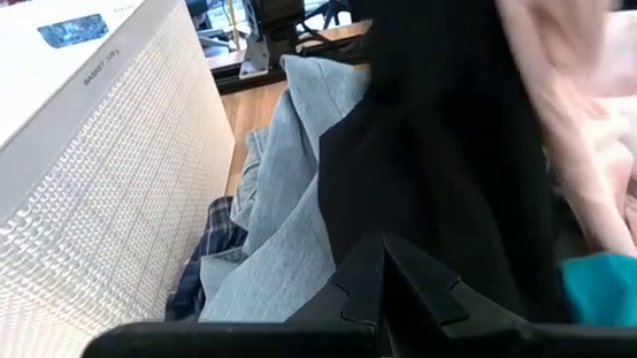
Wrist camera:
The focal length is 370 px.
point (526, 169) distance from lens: 14 centimetres.
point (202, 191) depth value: 41 centimetres.
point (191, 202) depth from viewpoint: 38 centimetres.
